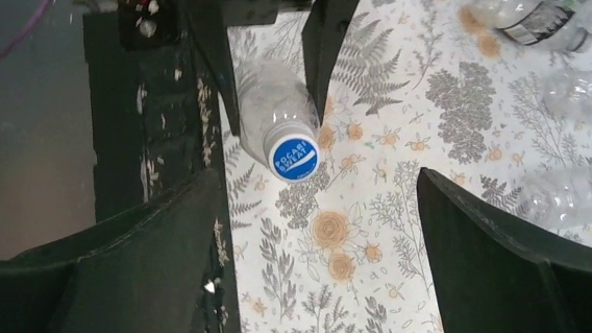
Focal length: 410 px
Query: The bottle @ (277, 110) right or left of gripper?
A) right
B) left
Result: B)
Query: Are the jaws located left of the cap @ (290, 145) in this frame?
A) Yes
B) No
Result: B)
